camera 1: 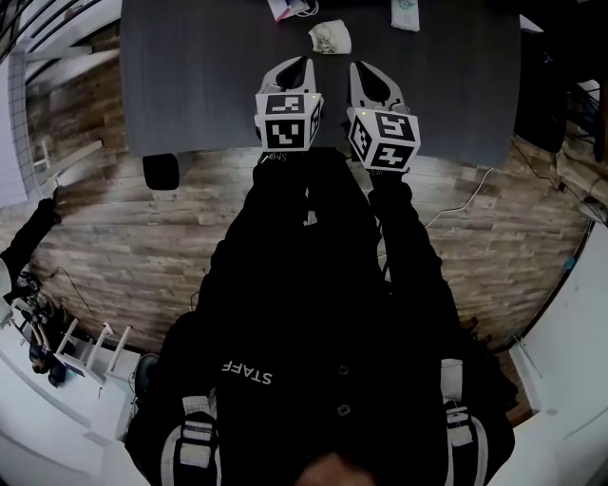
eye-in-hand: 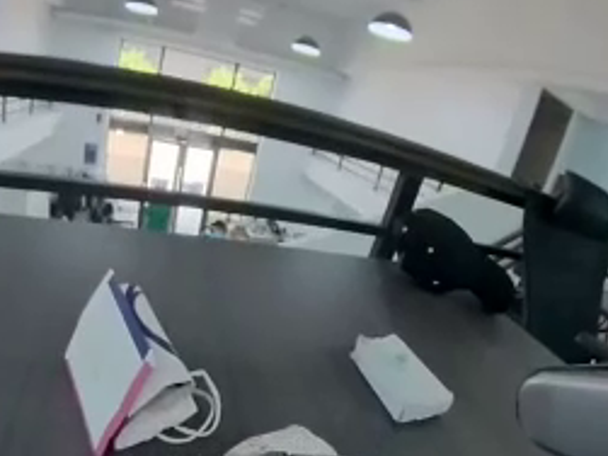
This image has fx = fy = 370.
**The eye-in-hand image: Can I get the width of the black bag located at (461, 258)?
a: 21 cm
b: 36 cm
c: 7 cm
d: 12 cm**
d

